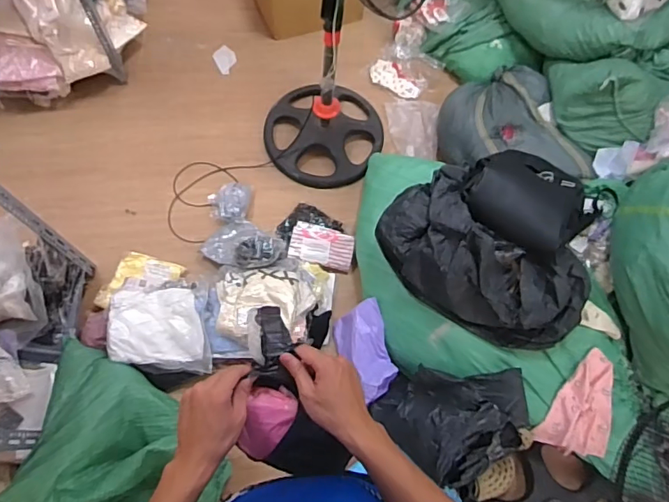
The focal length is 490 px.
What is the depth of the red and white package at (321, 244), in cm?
174.4
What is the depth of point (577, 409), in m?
1.403
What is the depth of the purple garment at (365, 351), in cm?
156.1
